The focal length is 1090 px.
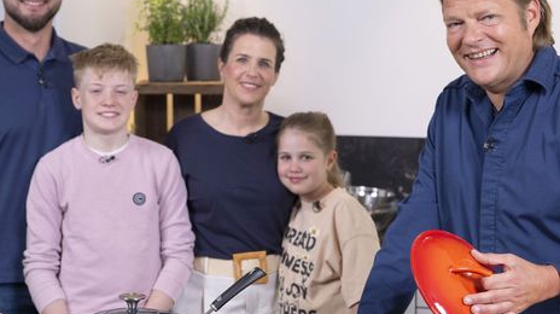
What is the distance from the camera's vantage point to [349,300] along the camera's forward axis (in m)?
2.67

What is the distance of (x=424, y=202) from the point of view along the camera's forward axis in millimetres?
2117

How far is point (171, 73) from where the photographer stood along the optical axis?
3.73m

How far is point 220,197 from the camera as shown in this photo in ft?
9.09

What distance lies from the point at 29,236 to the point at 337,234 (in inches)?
29.9

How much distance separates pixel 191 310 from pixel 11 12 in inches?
36.1

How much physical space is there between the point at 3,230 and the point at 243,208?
0.64 m

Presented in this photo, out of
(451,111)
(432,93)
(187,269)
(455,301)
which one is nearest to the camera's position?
(455,301)

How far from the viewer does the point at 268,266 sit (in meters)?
2.79

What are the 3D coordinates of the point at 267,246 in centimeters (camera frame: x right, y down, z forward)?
(-3, 23, 281)

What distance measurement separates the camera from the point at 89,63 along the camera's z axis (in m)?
2.66

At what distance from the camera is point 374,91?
3862mm

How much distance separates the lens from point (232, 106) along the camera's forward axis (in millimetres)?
2839

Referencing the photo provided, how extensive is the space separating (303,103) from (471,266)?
2.25 meters

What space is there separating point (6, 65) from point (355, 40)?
54.8 inches

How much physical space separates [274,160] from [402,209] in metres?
0.73

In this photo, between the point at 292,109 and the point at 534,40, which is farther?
the point at 292,109

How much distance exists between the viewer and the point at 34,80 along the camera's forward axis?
2908mm

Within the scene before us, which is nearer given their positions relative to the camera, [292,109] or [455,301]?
[455,301]

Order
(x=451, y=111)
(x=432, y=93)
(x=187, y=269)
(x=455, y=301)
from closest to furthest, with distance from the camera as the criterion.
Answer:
(x=455, y=301)
(x=451, y=111)
(x=187, y=269)
(x=432, y=93)

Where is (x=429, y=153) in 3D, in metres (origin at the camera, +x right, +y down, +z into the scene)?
(0.29, -0.01, 2.14)

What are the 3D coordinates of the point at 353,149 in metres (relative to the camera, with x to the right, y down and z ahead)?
(0.26, -0.03, 3.89)

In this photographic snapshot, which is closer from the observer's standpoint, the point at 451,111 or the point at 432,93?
the point at 451,111
